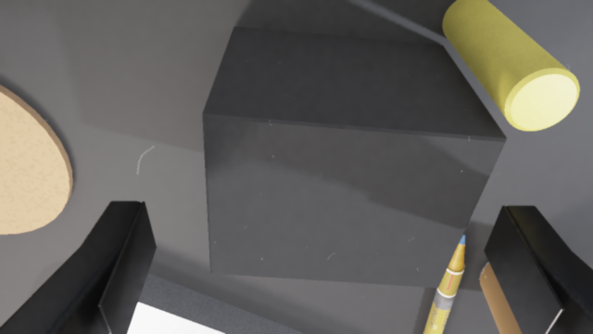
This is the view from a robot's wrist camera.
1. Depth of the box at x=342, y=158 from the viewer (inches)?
4.9 inches
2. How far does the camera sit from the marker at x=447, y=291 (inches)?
10.2 inches
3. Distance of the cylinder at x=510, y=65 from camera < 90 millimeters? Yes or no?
No
